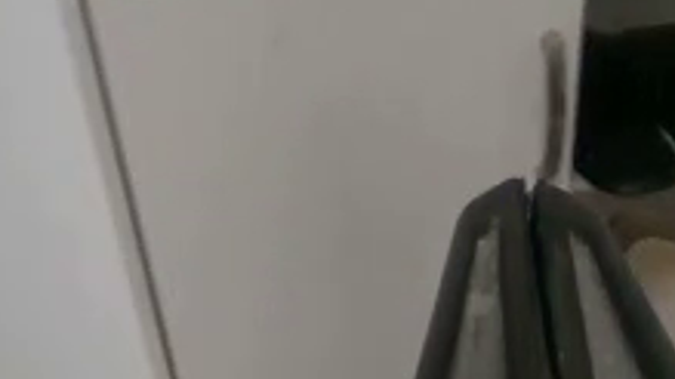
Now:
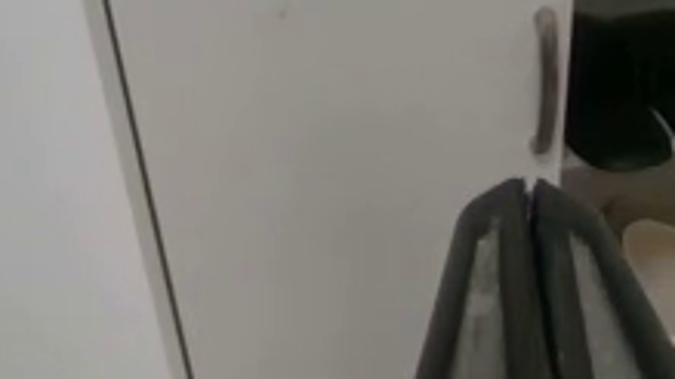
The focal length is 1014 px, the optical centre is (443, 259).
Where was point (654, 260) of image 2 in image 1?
[661, 277]
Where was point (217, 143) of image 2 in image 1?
[207, 173]
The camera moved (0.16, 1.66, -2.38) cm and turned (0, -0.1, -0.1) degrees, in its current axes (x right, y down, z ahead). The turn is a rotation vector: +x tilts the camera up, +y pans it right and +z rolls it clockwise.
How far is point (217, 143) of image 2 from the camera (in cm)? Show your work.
Match in image 1: (207, 173)
Lens distortion: small
Without the rotation = (207, 173) rotated by (0, 0.1, 0.1) degrees = (209, 173)
Parallax in y = 173 - 143 = 30 px
Pixels from centre = 173 - 259 = -86 px
Depth = (focal length × move down - pixels from centre × move ahead) / parallax = (1014 × 1.66 - (-86) × (-2.38)) / 30 = (1683.24 - 204.68) / 30 = 1478.56 / 30 = 49.3 cm
